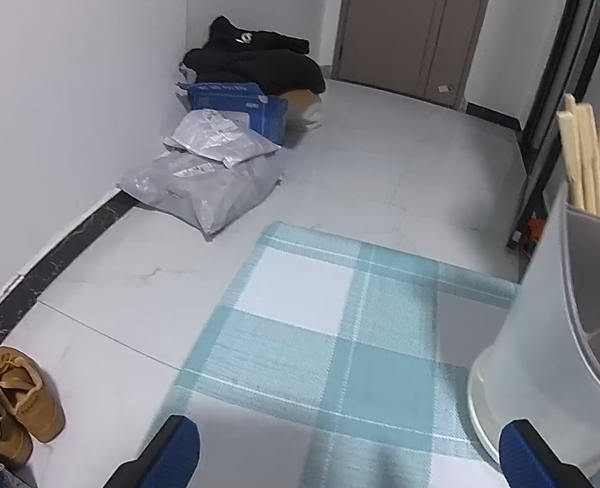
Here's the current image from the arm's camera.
checking depth order, the teal plaid cloth at [322, 368] or the spot at [485, 265] nearer the camera?
A: the spot at [485, 265] B: the teal plaid cloth at [322, 368]
=> B
Give me the direct distance from the white utensil holder at [556, 330] to the teal plaid cloth at [322, 368].
A: 3.2 inches B: 5.8 inches C: 1.7 inches D: 10.7 inches
=> B
Who is nearer to the camera, the white utensil holder at [556, 330] or the spot at [257, 95]?
A: the white utensil holder at [556, 330] B: the spot at [257, 95]
=> A
the camera and the spot at [313, 333] less than 20 inches apart?
A: Yes B: No
=> A
